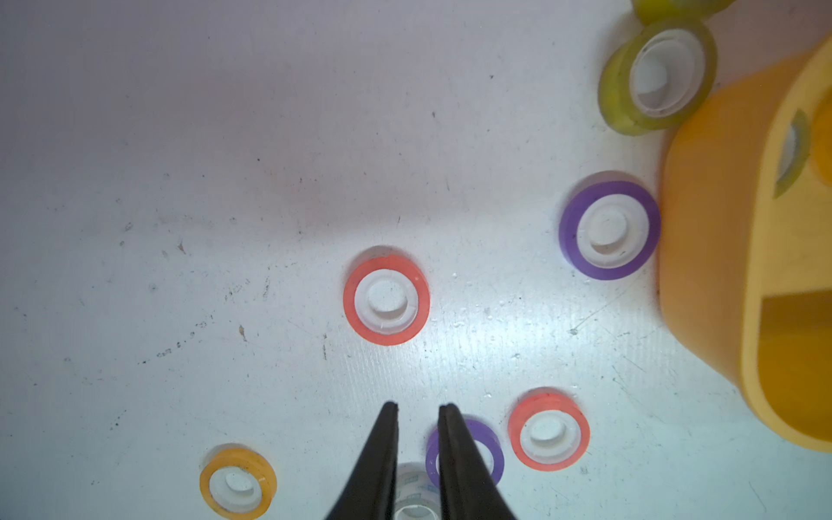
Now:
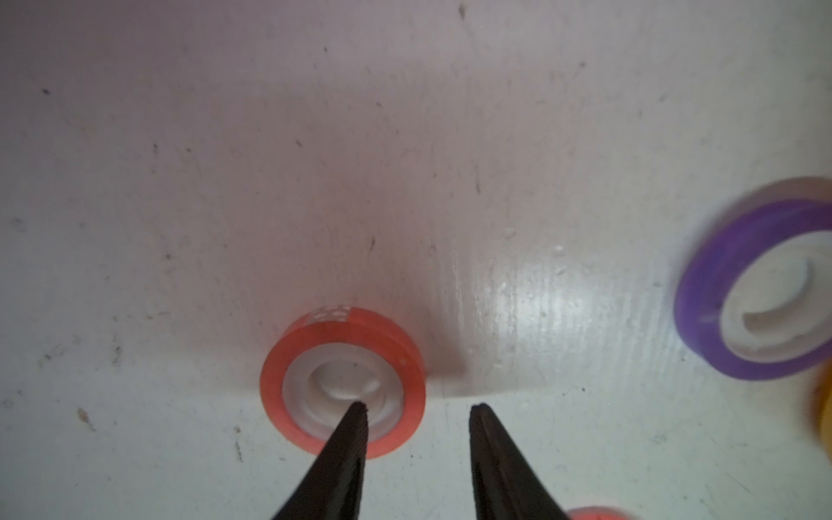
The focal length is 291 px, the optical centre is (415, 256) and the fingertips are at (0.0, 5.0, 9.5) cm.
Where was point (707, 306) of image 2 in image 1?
[570, 238]
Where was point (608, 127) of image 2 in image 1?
[504, 155]
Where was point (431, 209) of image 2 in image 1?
[426, 199]
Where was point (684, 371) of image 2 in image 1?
[576, 283]
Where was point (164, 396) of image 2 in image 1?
[287, 314]
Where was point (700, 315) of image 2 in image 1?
[570, 245]
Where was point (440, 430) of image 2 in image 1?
[440, 330]
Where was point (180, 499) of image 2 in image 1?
[287, 390]
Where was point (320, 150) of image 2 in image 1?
[374, 176]
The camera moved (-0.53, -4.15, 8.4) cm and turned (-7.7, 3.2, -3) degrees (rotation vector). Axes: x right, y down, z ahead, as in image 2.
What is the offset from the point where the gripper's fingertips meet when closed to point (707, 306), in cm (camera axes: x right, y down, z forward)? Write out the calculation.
Match in image 1: (570, 238)
Lens distortion: small
Without the rotation = (570, 238) rotated by (7.7, -3.2, 3) degrees = (554, 207)
Parallax in x = 554 - 707 = -153 px
Pixels from centre = 554 - 415 = 139 px
Depth = (focal length * move right - pixels from centre * move ahead) / parallax = (291 * (-0.53) - 139 * 8.4) / (-153) = (-154.23 - 1167.6) / (-153) = -1321.83 / (-153) = 8.6 cm
Right of the camera = (x - centre x) * depth / focal length = (707 - 415) * 8.6 / 291 = 8.6 cm
Down from the camera = (y - centre y) * depth / focal length = (306 - 256) * 8.6 / 291 = 1.5 cm
Offset = (right, down, depth) - fingertips = (8.6, 1.5, 8.6) - (0.0, 5.0, 9.5) = (8.6, -3.5, -0.9) cm
Between the fingers? no
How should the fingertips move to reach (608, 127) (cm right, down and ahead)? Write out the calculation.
Match in image 1: (504, 155)
Lens distortion: small
Without the rotation = (504, 155) rotated by (7.7, -3.2, 3) degrees = (497, 116)
Parallax in x = 497 - 608 = -111 px
Pixels from centre = 497 - 415 = 82 px
Depth = (focal length * move right - pixels from centre * move ahead) / parallax = (291 * (-0.53) - 82 * 8.4) / (-111) = (-154.23 - 688.8) / (-111) = -843.03 / (-111) = 7.6 cm
Right of the camera: about 5.0 cm
Down from the camera: about -3.2 cm
Offset = (right, down, depth) - fingertips = (5.0, -3.2, 7.6) - (0.0, 5.0, 9.5) = (5.0, -8.2, -1.9) cm
Between the fingers? no
